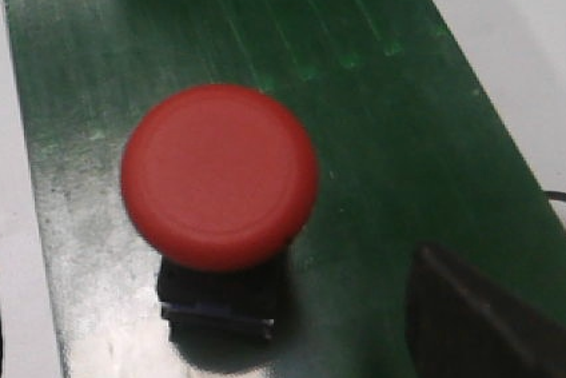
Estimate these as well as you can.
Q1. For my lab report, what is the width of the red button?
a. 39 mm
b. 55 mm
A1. a

